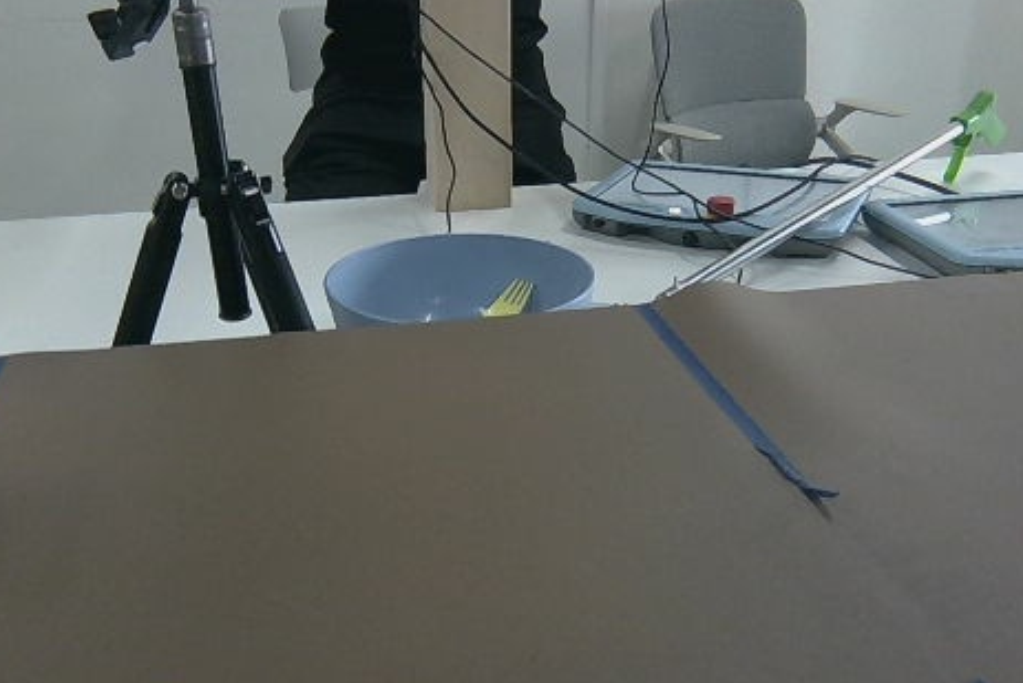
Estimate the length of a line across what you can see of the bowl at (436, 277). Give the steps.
Actual size ~ 19.6 cm
Edge pixels: (325, 287), (591, 265)
Size in pixels = sqrt((591 - 325)**2 + (287 - 265)**2) = 267 px
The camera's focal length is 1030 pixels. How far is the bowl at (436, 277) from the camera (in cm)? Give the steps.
Distance from the camera = focal length * actual size / size in pixels = 1030 * 19.6 / 267 = 75.6 cm
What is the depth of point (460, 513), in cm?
49.2
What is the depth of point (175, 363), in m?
0.644
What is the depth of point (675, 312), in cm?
55.9
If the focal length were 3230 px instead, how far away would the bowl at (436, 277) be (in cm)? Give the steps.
Distance from the camera = focal length * actual size / size in pixels = 3230 * 19.6 / 267 = 237.1 cm
